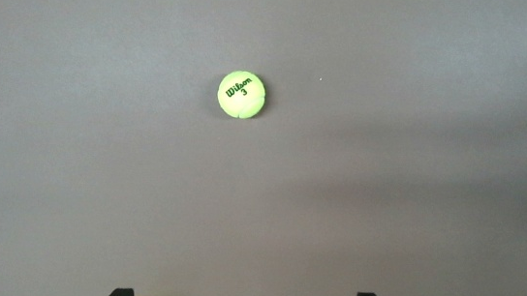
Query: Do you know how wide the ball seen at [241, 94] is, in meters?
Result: 0.066 m
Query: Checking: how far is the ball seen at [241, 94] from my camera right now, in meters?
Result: 0.524 m
